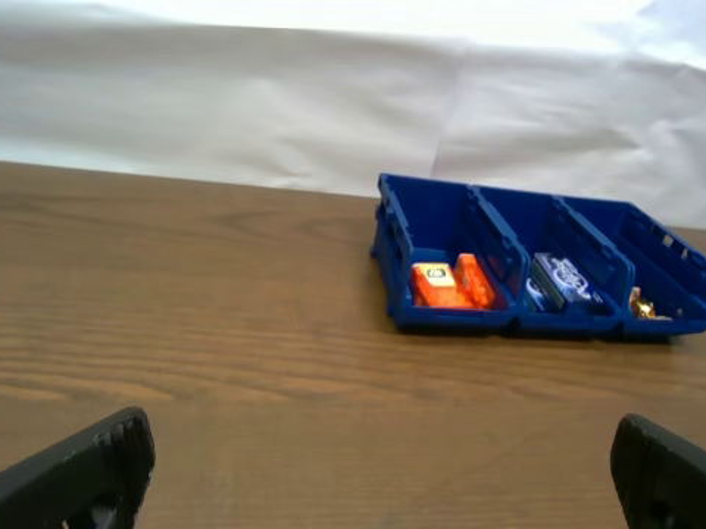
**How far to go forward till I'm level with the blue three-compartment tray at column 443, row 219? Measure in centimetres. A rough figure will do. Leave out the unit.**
42

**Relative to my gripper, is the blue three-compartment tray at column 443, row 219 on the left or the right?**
right

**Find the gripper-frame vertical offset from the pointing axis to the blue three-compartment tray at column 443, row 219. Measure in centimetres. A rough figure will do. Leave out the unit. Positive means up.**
-11

